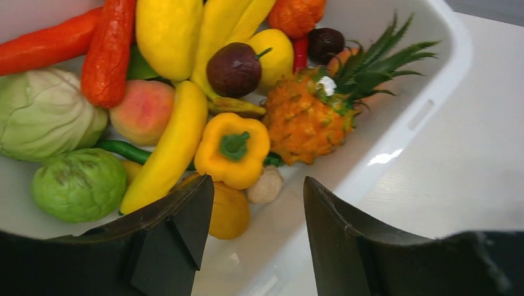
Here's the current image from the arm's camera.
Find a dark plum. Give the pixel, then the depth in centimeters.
(233, 69), 26.2 cm

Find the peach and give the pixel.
(143, 111)

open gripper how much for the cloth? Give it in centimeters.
I can't see the cloth here.

